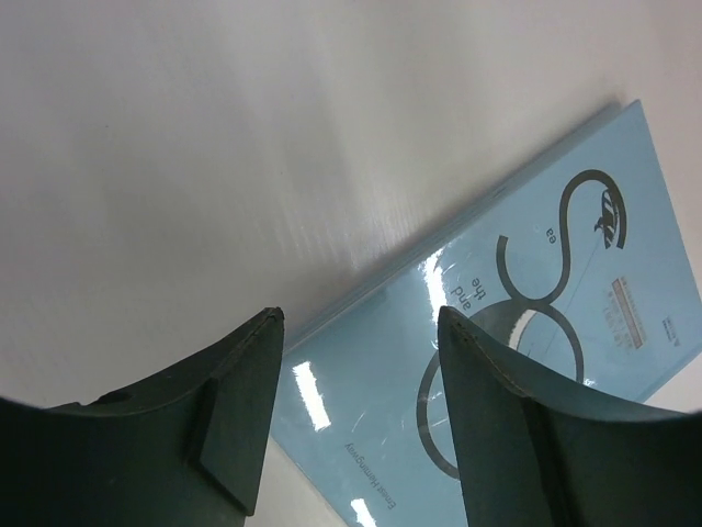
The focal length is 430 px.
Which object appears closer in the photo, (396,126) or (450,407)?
(450,407)

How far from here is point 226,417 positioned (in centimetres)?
9.1

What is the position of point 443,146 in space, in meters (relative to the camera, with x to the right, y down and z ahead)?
(0.036, -0.048, 0.176)

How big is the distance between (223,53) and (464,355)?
125mm

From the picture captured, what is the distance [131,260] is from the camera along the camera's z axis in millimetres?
148

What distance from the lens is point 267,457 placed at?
17.6 centimetres

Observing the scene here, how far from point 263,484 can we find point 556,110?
0.20m

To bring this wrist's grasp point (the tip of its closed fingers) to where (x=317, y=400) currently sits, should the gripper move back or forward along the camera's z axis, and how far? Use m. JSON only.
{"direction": "forward", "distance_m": 0.021}

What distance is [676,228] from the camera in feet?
0.71

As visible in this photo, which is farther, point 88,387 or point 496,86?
point 496,86

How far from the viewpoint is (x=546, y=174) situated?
18.5 cm

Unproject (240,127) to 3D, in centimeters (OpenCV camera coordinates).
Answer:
(-4.1, -4.8, 15.1)

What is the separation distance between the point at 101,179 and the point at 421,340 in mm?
133

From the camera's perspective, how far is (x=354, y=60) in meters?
0.16

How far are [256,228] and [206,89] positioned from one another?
0.165 feet

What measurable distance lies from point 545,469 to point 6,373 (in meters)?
0.17

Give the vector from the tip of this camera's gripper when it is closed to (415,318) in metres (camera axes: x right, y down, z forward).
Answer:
(0.023, 0.003, 0.027)

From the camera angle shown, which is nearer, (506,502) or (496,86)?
(506,502)

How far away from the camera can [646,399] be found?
229 mm

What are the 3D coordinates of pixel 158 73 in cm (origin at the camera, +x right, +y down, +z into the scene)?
(-6.5, -6.3, 14.0)

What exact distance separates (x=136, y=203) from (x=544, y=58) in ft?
0.57

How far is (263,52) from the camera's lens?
0.15m

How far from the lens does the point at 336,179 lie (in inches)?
6.48

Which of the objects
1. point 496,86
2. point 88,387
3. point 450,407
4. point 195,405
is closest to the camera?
point 195,405

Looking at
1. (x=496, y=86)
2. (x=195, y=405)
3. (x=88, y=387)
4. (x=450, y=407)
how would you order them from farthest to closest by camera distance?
(x=496, y=86) > (x=88, y=387) > (x=450, y=407) > (x=195, y=405)

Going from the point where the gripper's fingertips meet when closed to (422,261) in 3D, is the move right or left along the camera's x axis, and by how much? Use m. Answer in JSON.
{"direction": "right", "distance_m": 0.026}

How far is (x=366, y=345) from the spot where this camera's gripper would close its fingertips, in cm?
2.8
